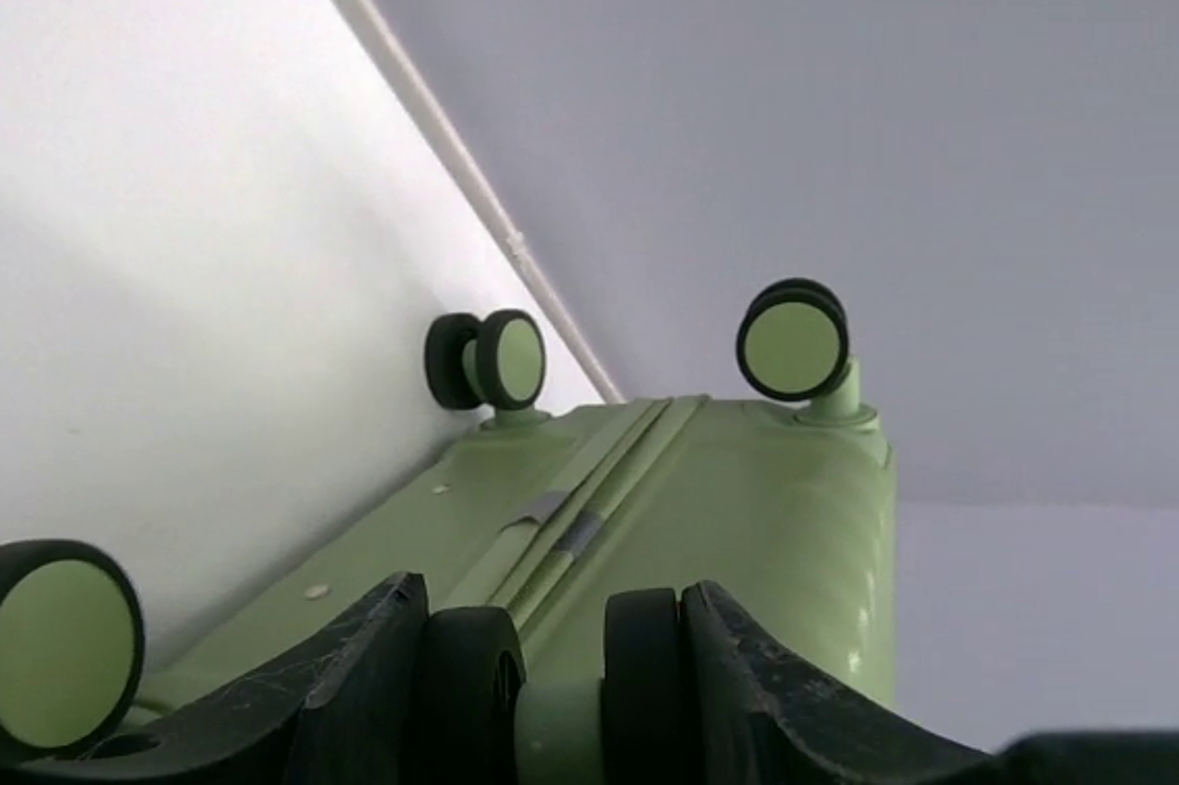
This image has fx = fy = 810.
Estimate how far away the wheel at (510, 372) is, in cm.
42.1
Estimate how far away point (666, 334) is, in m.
0.692
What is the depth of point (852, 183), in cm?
49.9
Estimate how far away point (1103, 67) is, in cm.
39.9
